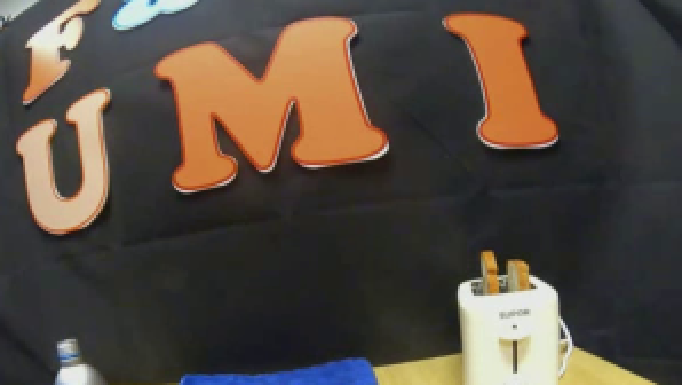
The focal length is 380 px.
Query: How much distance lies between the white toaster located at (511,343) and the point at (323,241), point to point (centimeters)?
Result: 34.1
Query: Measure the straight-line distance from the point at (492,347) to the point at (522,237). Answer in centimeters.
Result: 27.5
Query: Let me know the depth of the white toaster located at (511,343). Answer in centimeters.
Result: 34.5
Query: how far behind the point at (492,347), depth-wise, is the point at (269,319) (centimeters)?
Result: 22.8
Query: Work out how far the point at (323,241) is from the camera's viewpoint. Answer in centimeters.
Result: 58.9
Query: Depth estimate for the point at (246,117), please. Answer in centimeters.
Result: 60.6
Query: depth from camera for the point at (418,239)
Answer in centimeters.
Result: 58.2
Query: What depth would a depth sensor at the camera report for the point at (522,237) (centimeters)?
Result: 56.8
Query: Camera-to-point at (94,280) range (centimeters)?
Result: 59.7
